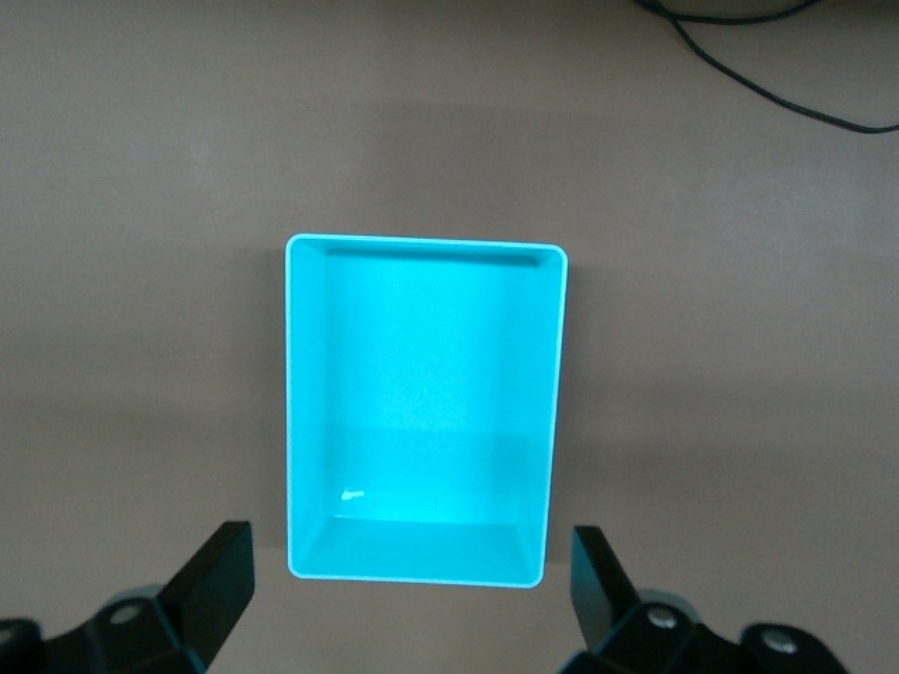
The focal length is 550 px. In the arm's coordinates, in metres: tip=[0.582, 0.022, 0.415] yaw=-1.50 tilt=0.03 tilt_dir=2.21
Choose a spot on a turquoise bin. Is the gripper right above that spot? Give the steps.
Turquoise bin: at (426, 340)
Spot straight below the gripper: (447, 344)
Offset right in the image ≈ -0.023 m
Offset up in the image ≈ 0.005 m
Image right, in the arm's axes = (cos(yaw), sin(yaw)) = (cos(-1.50), sin(-1.50)) = (0.071, -0.997)
Image up, in the arm's axes = (-sin(yaw), cos(yaw)) = (0.997, 0.071)
Move = offset right × image right + offset up × image up = -0.023 × (0.071, -0.997) + 0.005 × (0.997, 0.071) = (0.003, 0.023) m
New position = tip + move = (0.582, 0.022) + (0.003, 0.023) = (0.585, 0.045) m
Length of the move = √(0.003² + 0.023²) = 0.023 m
Lined up (within 0.02 m)? 0.023 ≥ 0.02, so no
